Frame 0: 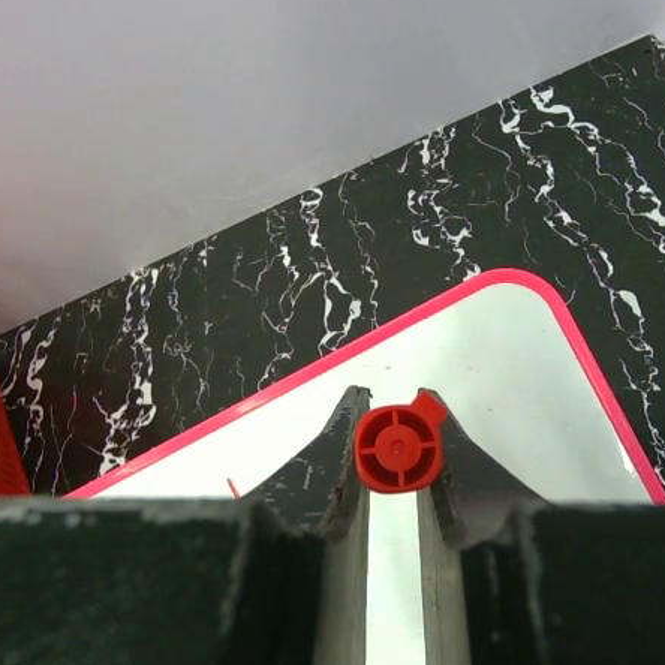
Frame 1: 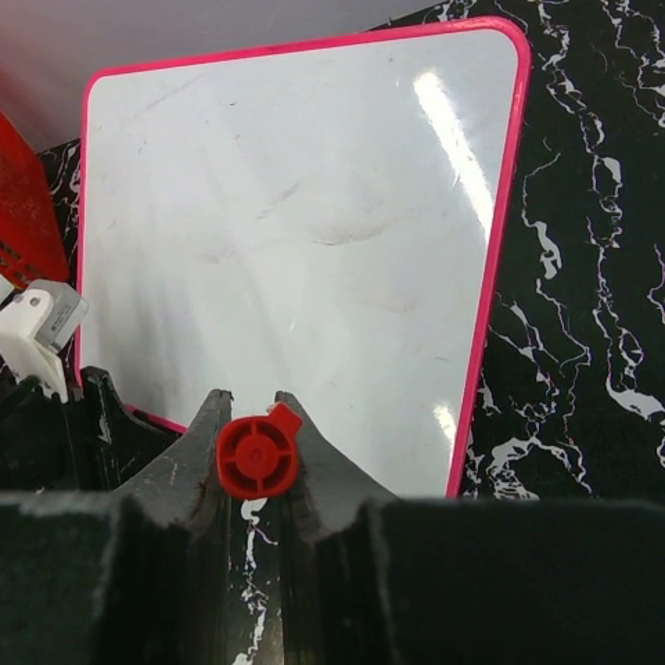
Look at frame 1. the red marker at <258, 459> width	1.3 centimetres
